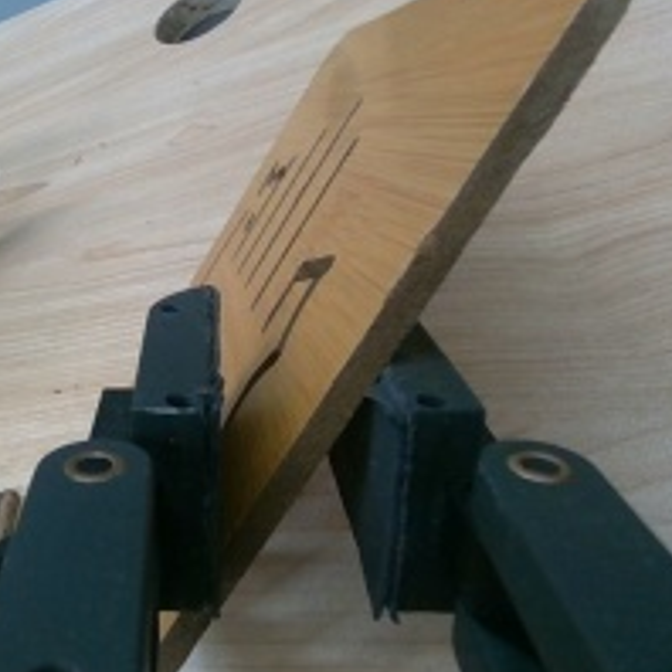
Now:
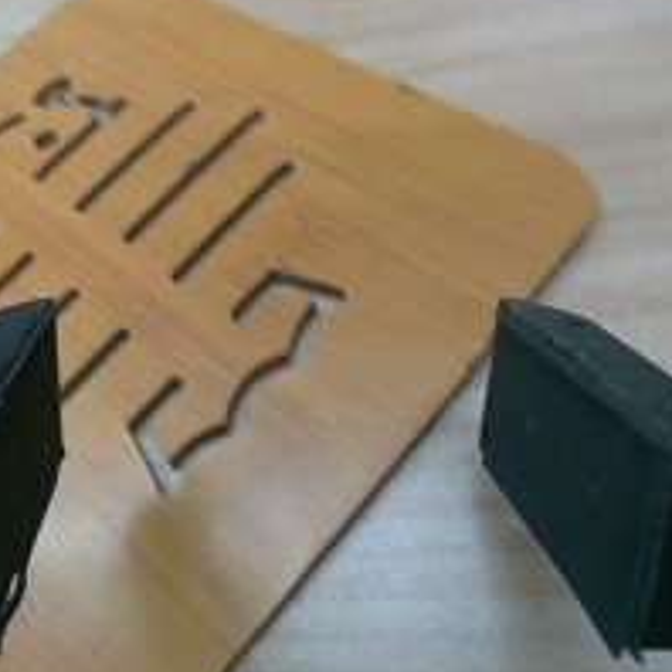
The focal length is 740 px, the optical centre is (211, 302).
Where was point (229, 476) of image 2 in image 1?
hidden
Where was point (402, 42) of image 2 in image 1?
[615, 211]
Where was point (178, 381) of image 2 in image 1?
hidden
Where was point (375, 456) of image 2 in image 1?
hidden
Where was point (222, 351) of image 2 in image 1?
hidden
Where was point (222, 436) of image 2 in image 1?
hidden
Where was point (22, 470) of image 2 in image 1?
on the gripper
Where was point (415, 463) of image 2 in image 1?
out of view
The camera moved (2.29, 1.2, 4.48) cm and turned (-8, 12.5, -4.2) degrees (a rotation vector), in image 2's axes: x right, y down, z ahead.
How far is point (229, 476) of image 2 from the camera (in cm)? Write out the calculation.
Match in image 1: hidden, so can't triangulate
Depth by eye: about 12.3 cm
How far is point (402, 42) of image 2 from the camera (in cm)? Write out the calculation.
Match in image 1: (615, 211)
Lens distortion: small
With the camera's turn undone = (615, 211) rotated by (8, -12.5, 4.2) degrees = (440, 139)
Parallax in y = 139 - 42 = 97 px
Pixels from centre = 139 - 302 = -163 px
Depth = (focal length * move down - pixels from centre * move ahead) / parallax = (740 * 1.2 - (-163) * 4.48) / 97 = (888 - (-730.24)) / 97 = 1618.24 / 97 = 16.7 cm
